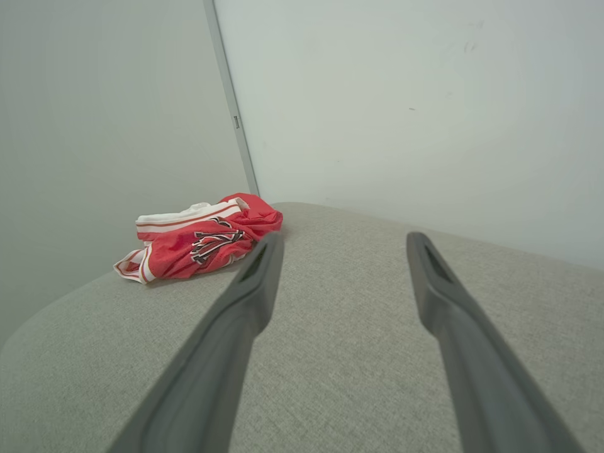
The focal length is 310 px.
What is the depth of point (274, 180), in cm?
99.6
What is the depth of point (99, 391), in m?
0.27
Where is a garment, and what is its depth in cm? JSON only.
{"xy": [196, 240], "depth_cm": 40.3}
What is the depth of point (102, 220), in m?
0.75
